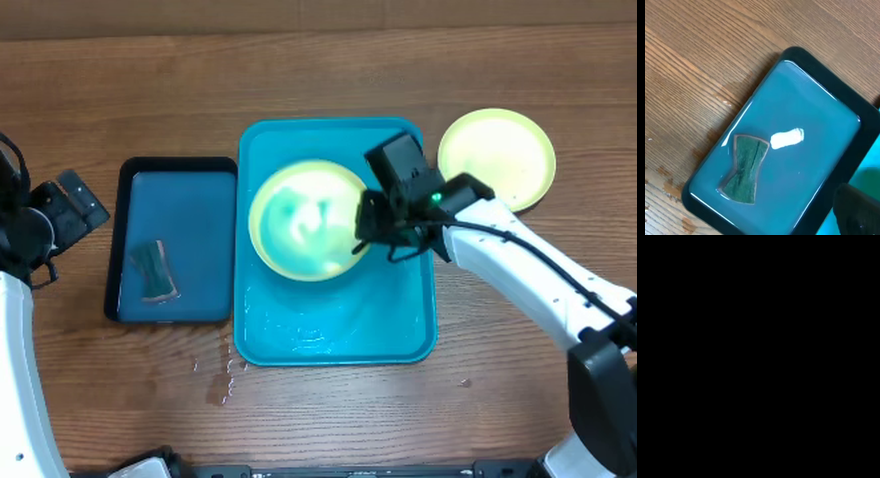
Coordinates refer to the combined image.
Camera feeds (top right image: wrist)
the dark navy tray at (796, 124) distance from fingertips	257 millimeters
